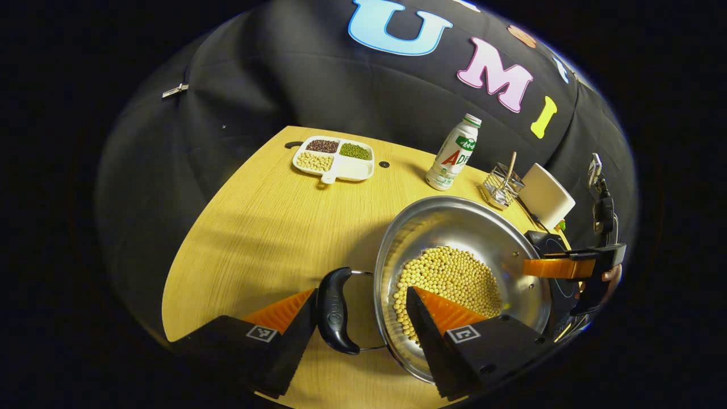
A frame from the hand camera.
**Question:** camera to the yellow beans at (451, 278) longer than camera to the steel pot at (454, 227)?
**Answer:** No

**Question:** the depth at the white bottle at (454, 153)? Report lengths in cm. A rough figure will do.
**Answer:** Close to 33 cm.

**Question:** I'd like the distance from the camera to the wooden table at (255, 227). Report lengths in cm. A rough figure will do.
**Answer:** 21 cm from the camera.

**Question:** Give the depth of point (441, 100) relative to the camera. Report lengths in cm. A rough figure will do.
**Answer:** Point (441, 100) sits about 45 cm away.

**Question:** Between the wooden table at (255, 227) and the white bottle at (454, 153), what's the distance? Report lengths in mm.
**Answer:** Looks like 386 mm.

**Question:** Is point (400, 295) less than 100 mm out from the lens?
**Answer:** No

